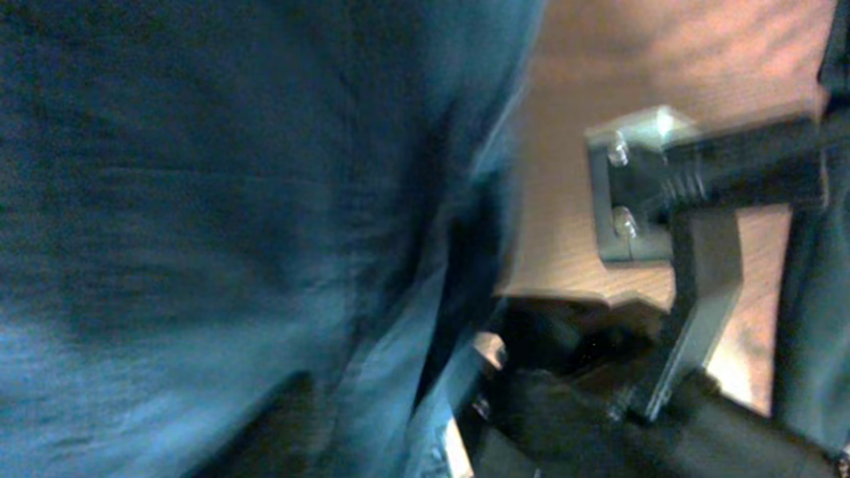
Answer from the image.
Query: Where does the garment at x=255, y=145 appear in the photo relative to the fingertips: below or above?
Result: above
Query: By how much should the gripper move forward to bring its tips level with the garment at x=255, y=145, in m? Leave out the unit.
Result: 0.092
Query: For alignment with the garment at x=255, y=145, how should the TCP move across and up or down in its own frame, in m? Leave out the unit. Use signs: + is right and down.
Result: (-0.065, -0.032)
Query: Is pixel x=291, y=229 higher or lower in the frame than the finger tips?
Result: higher
